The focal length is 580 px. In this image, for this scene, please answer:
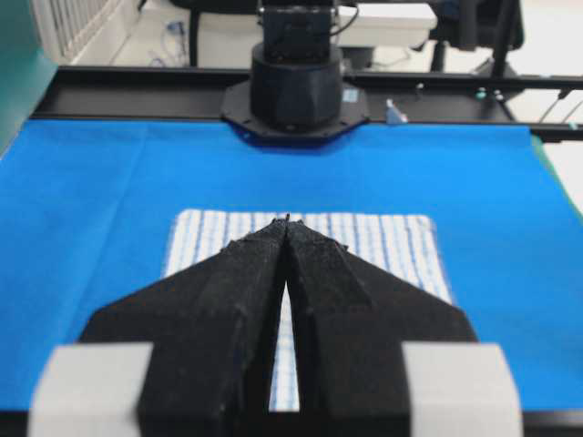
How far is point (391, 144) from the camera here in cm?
75.2

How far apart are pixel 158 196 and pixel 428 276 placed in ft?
1.002

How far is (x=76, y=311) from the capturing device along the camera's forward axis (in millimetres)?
492

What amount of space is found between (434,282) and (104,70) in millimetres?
604

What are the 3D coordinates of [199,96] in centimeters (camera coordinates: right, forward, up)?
(-11.9, 84.6, 17.3)

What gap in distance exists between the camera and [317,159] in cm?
71.7

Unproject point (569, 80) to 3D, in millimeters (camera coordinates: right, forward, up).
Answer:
(438, 875, 203)

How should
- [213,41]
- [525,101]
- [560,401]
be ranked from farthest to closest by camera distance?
[213,41], [525,101], [560,401]

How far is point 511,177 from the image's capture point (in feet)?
2.268

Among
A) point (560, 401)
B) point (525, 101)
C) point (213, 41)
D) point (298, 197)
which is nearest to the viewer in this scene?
point (560, 401)

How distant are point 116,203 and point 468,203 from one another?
39.0 centimetres

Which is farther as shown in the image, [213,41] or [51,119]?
[213,41]

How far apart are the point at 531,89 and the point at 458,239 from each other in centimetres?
43.4

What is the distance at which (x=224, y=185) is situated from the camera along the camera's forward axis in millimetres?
669

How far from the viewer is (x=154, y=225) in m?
0.603

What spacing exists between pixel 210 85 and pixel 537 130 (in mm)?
470

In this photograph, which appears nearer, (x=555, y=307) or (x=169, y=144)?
(x=555, y=307)

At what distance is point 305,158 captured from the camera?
2.357 ft

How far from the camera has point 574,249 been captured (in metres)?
0.577

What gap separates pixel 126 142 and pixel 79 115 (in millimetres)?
98

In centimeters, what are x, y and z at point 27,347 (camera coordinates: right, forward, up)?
(-20.1, 45.8, -10.6)

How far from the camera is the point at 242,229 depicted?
59.2cm
